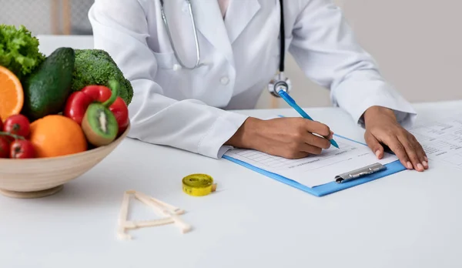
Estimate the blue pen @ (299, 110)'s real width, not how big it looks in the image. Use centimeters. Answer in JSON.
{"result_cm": 1.0}

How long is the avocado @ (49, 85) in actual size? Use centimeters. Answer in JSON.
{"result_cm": 12.1}

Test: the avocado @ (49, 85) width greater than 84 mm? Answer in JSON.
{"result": false}

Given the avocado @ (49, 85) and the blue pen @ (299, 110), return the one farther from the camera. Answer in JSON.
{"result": "blue pen"}

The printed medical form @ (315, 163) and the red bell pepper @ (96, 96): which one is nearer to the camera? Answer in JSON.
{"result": "red bell pepper"}

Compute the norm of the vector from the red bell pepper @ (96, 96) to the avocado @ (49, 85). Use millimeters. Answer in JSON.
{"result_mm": 71}

